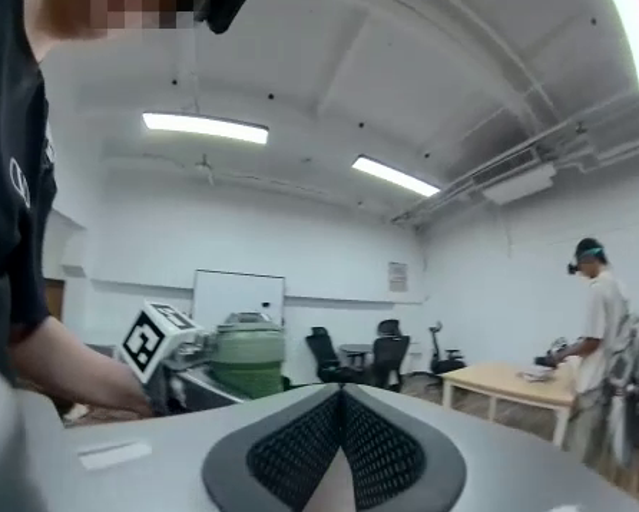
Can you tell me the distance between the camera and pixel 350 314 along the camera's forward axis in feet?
11.91

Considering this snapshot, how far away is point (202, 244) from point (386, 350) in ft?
9.50

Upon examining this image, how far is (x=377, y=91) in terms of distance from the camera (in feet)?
6.72

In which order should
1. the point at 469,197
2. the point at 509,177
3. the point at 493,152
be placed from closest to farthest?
the point at 509,177 < the point at 493,152 < the point at 469,197

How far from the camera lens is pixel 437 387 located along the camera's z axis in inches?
114.86

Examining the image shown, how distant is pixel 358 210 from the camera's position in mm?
4064

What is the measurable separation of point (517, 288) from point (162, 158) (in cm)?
560.7

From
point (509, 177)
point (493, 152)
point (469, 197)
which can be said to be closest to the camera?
point (509, 177)

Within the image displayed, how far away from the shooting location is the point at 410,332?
3942mm

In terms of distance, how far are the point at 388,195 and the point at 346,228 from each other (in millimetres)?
1014

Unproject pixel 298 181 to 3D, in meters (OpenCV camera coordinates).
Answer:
(-0.346, -1.214, 3.482)

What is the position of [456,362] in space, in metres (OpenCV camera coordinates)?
(2.173, 1.673, 2.775)

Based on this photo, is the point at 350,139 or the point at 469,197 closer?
the point at 350,139

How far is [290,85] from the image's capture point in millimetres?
2067

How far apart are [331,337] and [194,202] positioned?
3.08 m

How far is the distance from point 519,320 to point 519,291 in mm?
424

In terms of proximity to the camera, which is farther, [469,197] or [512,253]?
[469,197]

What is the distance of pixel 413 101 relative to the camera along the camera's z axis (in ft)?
6.83

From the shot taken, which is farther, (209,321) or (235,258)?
(235,258)

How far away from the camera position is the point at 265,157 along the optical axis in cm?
308.7

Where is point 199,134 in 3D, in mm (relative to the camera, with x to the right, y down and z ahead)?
(-1622, -1652, 2602)

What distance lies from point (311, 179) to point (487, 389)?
3.56m

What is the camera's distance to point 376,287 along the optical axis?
3844mm
